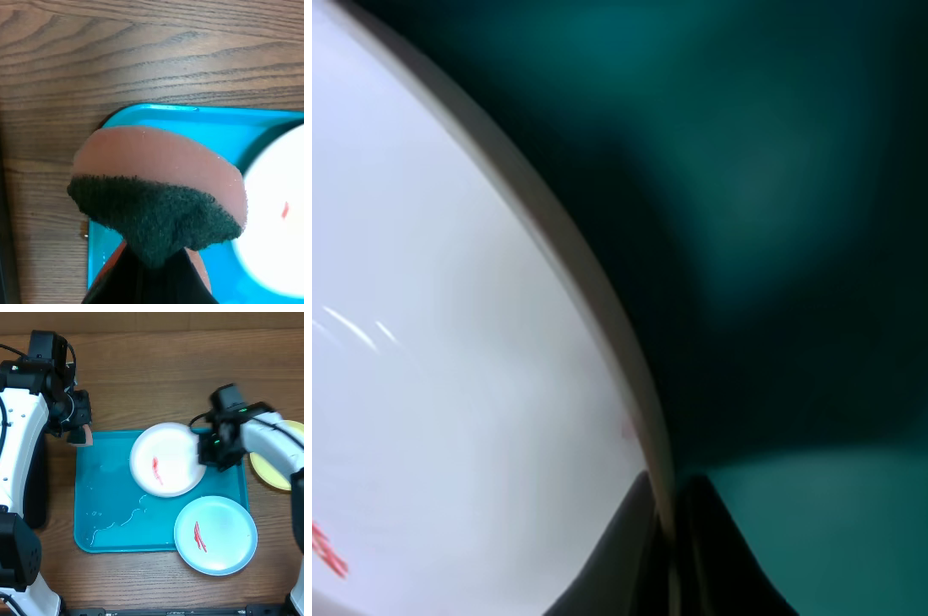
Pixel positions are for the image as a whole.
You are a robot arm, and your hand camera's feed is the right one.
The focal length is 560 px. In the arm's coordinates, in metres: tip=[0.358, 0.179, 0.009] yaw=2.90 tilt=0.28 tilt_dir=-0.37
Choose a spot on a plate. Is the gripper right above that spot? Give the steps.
Plate: pixel (352, 308)
Where the gripper would land: (690, 461)
Gap right in the picture ≈ -0.070 m
Gap up in the picture ≈ 0.025 m
Picture right, in the arm's axes = (cos(yaw), sin(yaw)) = (cos(2.90), sin(2.90)) = (-0.971, 0.239)
Picture up, in the arm's axes = (-sin(yaw), cos(yaw)) = (-0.239, -0.971)
Move = gap right · picture right + gap up · picture up = -0.070 · (-0.971, 0.239) + 0.025 · (-0.239, -0.971) = (0.062, -0.041) m
Target = tip + move = (0.358, 0.179) + (0.062, -0.041) = (0.420, 0.138) m
Distance to move = √(0.062² + (-0.041)²) = 0.074 m
Lined up (within 0.02 m)? 0.074 ≥ 0.02, so no
